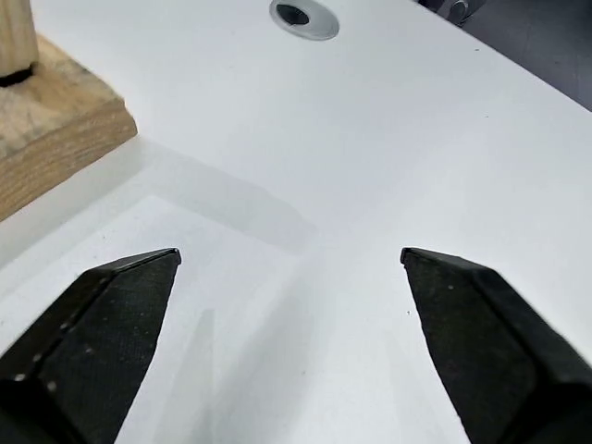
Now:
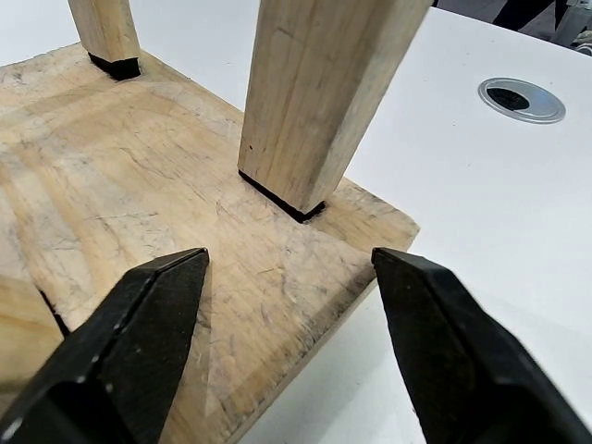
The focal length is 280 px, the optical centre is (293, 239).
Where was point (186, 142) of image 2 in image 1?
out of view
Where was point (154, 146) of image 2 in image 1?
out of view
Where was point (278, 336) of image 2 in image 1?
out of view
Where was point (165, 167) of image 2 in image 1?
out of view
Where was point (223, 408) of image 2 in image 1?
out of view
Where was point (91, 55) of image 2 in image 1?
out of view
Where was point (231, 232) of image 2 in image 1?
out of view
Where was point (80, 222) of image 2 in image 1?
out of view
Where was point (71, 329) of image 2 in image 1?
out of view
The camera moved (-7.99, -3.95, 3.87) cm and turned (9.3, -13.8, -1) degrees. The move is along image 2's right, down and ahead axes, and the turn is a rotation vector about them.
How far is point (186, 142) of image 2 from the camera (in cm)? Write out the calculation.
Match in image 1: out of view, so can't triangulate
Depth ≈ 13.9 cm
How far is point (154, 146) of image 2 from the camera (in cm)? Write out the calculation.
Match in image 1: out of view, so can't triangulate
Depth ≈ 13.6 cm
